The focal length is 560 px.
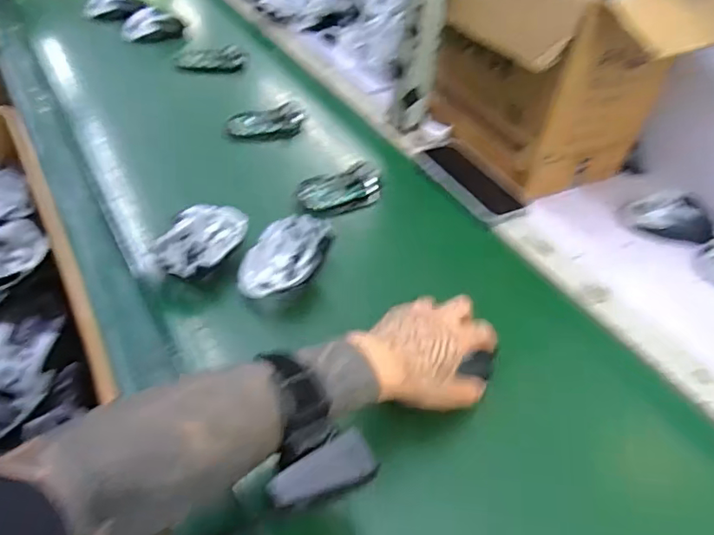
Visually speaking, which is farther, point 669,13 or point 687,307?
point 687,307

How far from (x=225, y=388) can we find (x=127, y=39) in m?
0.846

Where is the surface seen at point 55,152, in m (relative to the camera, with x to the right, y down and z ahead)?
(-0.388, -0.149, 0.708)

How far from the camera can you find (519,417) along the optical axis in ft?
2.155

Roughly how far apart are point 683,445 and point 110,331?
0.552m

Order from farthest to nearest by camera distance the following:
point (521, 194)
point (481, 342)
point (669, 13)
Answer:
point (521, 194) → point (669, 13) → point (481, 342)

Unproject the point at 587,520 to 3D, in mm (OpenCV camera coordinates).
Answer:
(244, 268, 609)

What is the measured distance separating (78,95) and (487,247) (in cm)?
68.2

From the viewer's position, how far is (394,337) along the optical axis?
0.440m

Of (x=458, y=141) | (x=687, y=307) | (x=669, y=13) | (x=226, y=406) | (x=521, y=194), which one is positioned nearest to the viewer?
(x=226, y=406)

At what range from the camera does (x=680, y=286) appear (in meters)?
0.656

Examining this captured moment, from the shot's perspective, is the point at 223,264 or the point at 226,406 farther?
the point at 223,264

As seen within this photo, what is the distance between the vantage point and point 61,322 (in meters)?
0.542

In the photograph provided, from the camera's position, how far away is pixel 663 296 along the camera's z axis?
64.3 cm

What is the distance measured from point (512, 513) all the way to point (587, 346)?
205 millimetres

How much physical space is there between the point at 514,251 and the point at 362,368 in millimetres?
341

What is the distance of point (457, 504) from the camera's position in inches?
25.76

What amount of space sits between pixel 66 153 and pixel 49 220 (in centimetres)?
21.1

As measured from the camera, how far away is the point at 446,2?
2.275ft

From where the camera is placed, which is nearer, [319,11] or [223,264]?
[223,264]

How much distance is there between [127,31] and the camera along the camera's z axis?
37.69 inches

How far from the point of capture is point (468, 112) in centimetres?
77.6

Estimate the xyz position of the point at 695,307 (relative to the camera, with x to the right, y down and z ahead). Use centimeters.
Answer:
(37.9, 4.4, 63.4)
